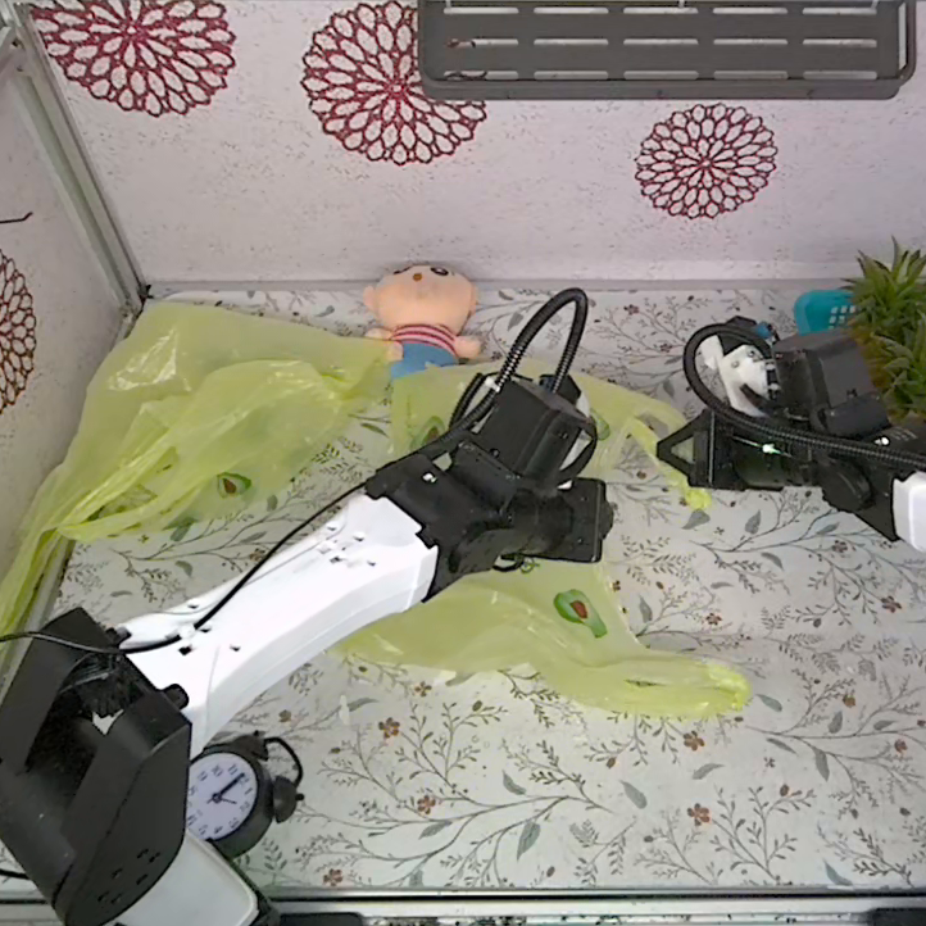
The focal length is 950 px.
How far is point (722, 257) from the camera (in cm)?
126.0
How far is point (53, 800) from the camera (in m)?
0.451
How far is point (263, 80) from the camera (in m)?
1.049
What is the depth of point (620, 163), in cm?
115.2
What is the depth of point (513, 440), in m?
0.642
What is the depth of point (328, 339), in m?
1.052
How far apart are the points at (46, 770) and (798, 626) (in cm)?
69.3
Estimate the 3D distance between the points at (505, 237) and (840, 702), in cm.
67.7
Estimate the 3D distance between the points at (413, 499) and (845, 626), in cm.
54.3
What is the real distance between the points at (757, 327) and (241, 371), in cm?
54.2
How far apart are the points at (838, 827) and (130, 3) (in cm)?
104.2
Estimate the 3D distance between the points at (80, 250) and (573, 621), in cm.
78.8
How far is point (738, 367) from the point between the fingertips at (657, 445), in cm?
11.1
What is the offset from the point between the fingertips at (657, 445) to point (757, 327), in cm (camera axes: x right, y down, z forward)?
7.8, -10.5, -6.3
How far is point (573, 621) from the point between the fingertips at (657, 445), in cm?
17.6
